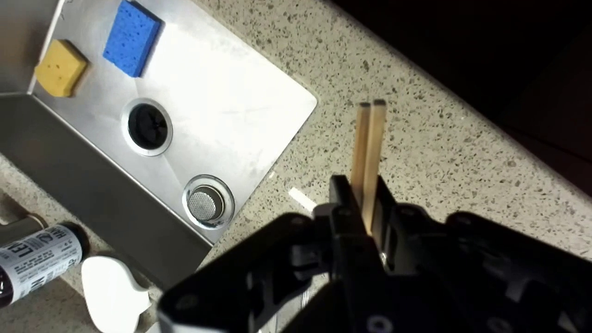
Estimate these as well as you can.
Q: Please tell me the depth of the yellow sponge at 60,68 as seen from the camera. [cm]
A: 64.2 cm
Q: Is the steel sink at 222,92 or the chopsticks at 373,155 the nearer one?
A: The chopsticks
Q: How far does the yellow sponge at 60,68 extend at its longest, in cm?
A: 10.8 cm
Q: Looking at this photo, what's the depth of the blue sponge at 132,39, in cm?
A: 59.3 cm
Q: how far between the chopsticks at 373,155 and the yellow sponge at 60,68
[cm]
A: 71.3 cm
